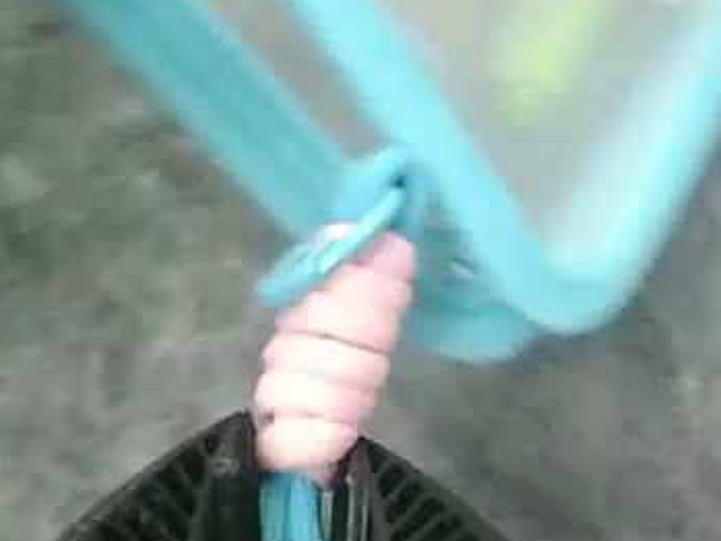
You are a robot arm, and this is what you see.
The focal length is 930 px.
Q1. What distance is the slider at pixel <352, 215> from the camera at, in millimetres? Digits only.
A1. 123

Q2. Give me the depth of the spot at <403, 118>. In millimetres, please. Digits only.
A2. 123

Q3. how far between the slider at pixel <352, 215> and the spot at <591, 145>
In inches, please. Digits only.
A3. 2.9

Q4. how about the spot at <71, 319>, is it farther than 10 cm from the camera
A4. yes

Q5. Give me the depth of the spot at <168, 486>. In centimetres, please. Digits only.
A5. 11.3

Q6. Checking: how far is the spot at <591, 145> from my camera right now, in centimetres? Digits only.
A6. 17.9

